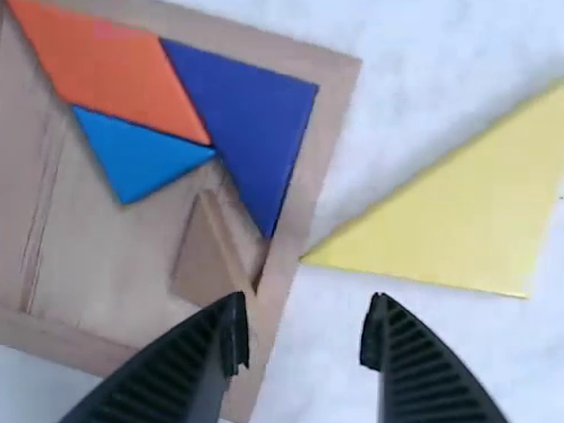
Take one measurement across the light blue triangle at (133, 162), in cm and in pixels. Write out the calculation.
Actual size ≈ 2.5 cm
Edge pixels: (121, 202), (144, 128)
Apparent size = √((144 - 121)² + (202 - 128)²) = 77 px
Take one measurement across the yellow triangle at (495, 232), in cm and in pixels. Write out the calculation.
Actual size ≈ 4.6 cm
Edge pixels: (444, 156), (531, 284)
Apparent size = √((531 - 444)² + (284 - 156)²) = 155 px
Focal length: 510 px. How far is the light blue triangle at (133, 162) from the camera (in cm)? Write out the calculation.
Distance = focal length · actual size / apparent size = 510 · 2.5 / 77 = 16.6 cm
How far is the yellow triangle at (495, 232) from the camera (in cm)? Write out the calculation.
Distance = focal length · actual size / apparent size = 510 · 4.6 / 155 = 15.1 cm
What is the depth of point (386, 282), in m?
0.163
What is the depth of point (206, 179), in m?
0.161
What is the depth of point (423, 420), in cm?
8.7
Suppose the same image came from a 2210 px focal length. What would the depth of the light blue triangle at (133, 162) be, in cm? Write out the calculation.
Distance = focal length · actual size / apparent size = 2210 · 2.5 / 77 = 71.8 cm
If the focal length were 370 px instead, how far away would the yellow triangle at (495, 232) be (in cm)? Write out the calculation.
Distance = focal length · actual size / apparent size = 370 · 4.6 / 155 = 11.0 cm
